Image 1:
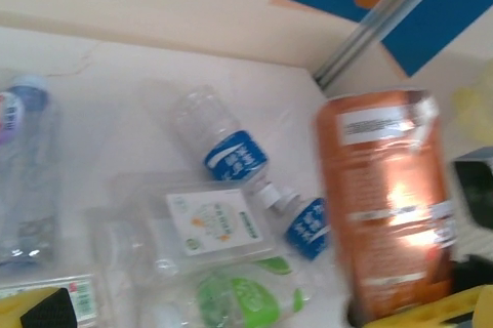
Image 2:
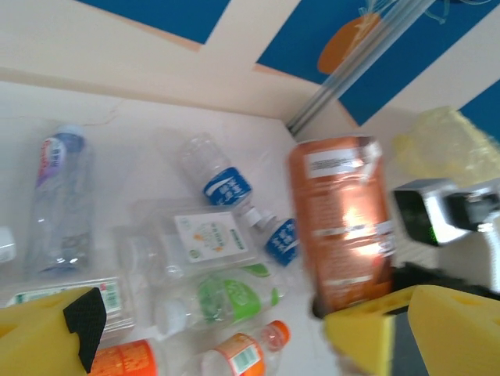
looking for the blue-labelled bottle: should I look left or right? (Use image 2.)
left
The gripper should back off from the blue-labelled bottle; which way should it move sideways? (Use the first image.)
right
